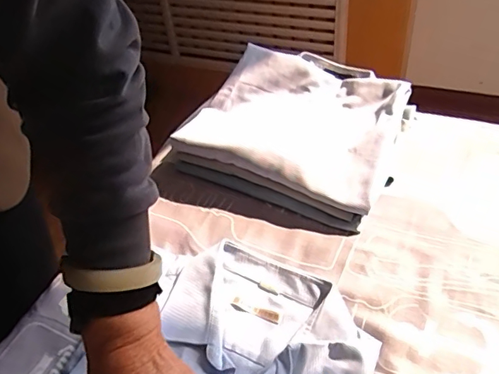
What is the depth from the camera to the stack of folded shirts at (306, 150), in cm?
69.7
